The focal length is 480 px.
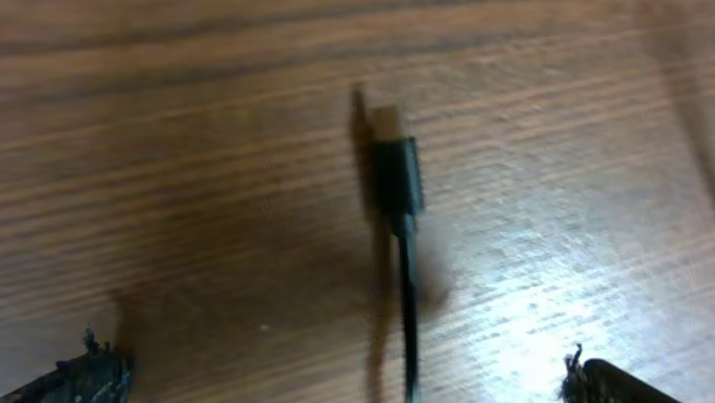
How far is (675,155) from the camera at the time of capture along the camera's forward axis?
5.10 inches

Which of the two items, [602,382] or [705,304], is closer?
[602,382]

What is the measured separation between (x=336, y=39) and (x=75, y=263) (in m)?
0.07

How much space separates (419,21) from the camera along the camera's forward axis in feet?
0.35

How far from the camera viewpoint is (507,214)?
4.63 inches

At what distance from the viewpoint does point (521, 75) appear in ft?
0.37

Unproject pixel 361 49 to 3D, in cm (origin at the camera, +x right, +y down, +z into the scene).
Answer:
(0.1, -3.2, 10.3)

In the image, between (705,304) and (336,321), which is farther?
(705,304)

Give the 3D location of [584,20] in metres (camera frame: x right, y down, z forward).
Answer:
(0.055, -0.044, 0.117)

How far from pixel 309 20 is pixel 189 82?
2.7cm

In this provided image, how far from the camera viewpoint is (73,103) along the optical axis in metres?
0.09

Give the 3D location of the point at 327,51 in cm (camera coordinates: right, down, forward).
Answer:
(-0.6, -3.1, 10.1)

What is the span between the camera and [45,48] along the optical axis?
0.09 m

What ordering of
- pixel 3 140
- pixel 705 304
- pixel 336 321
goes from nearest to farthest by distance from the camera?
1. pixel 3 140
2. pixel 336 321
3. pixel 705 304

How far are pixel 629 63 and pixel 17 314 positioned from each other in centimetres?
14.8

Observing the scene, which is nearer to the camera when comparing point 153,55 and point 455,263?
point 153,55

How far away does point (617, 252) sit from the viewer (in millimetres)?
128

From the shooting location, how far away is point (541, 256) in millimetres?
122

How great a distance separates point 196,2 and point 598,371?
104mm

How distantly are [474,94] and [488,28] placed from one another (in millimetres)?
15

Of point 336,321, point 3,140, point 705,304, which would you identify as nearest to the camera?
point 3,140

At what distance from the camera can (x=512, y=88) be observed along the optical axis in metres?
0.11

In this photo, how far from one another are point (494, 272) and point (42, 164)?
0.10 m
